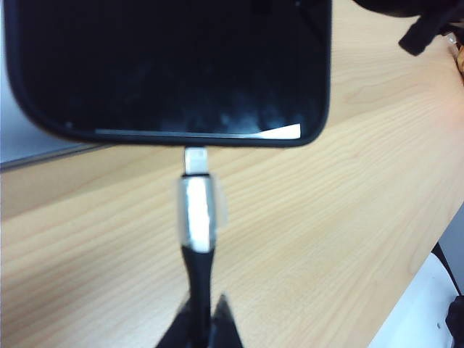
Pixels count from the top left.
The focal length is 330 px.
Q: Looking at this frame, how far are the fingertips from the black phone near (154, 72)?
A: 65 millimeters
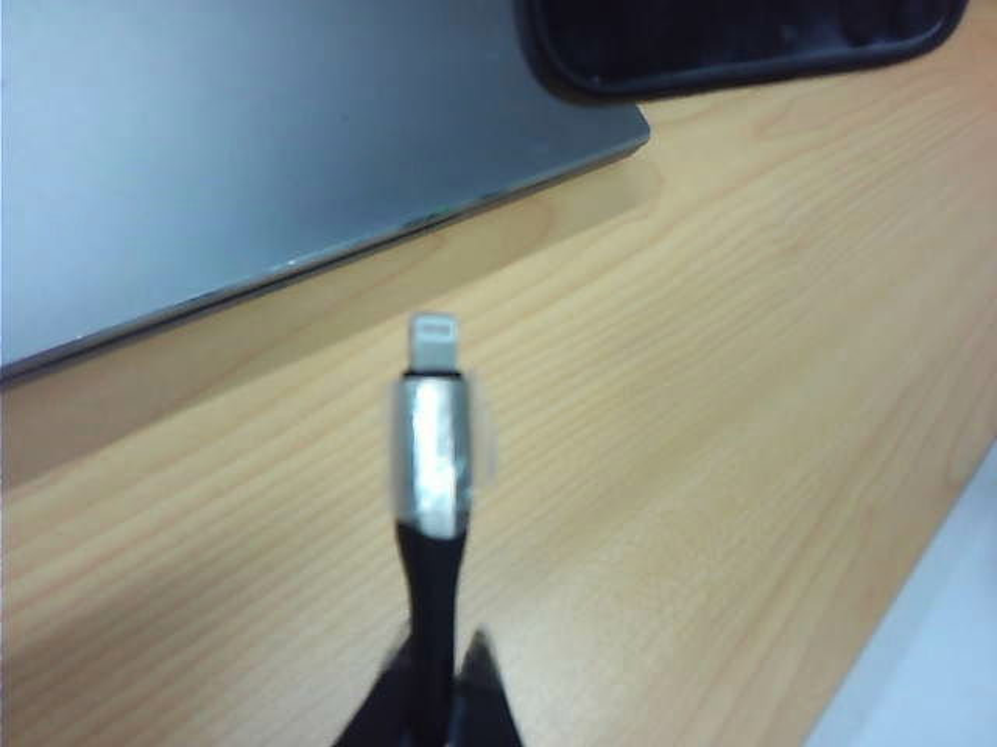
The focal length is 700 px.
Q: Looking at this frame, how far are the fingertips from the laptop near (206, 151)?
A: 136 millimeters
